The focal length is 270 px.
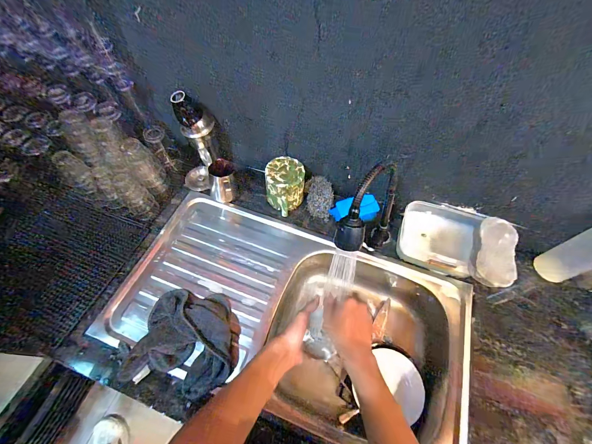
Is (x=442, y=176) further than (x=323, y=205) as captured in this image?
No

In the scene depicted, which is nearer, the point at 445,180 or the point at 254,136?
the point at 445,180

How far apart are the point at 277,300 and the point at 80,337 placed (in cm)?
41.1

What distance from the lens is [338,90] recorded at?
64.4 cm

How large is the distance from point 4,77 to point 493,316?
4.212 feet

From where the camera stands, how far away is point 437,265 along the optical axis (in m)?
0.616

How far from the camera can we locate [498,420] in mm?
496

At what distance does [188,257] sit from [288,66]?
51.7 cm

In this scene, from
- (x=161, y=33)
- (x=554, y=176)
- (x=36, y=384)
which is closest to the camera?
(x=554, y=176)

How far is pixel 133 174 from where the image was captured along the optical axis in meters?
0.619

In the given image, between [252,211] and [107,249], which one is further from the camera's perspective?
[252,211]

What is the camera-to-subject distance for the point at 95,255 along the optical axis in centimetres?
62.1

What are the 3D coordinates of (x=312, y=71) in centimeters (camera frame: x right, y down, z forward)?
(3.9, -35.8, 64.0)

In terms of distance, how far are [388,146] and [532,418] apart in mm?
603

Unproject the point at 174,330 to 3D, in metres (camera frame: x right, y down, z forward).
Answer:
(-0.242, 0.216, 0.534)

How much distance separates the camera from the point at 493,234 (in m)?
0.557

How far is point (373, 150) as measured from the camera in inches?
26.03

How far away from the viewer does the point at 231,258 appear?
66.3 centimetres

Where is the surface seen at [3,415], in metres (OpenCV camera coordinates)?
(-0.983, 0.650, 0.903)

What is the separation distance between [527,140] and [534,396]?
1.623 feet

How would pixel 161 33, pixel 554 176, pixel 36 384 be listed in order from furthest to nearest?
pixel 36 384, pixel 161 33, pixel 554 176

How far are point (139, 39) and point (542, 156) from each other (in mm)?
894

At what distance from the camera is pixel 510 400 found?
513 mm
